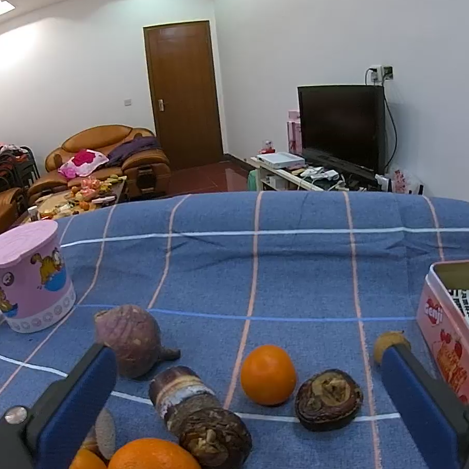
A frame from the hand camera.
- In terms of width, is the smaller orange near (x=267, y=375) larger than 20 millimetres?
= yes
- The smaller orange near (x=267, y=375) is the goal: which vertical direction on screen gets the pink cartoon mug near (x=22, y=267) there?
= down
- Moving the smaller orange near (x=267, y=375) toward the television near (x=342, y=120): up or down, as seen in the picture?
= up
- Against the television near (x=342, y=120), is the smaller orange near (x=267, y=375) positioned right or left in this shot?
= left
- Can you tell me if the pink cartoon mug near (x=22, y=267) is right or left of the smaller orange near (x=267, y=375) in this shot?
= left
